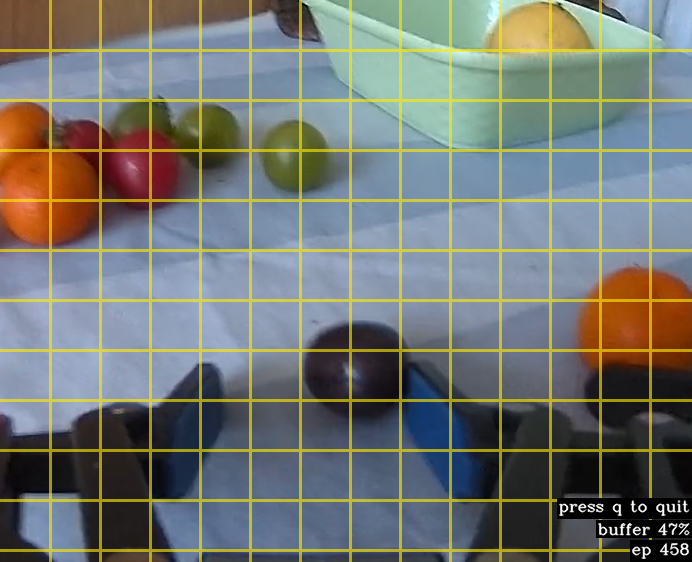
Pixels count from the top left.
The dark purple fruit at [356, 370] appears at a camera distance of 15 cm.
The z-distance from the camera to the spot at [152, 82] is 36 cm.
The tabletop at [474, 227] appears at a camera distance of 24 cm.
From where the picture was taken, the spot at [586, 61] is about 27 cm away.
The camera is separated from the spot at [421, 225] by 24 cm.
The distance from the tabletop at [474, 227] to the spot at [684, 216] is 11 cm.
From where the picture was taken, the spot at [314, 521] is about 14 cm away.
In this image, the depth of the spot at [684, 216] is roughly 26 cm.
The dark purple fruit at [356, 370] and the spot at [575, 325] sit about 9 cm from each other.
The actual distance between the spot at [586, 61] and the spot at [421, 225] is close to 12 cm.
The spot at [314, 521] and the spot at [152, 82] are 30 cm apart.
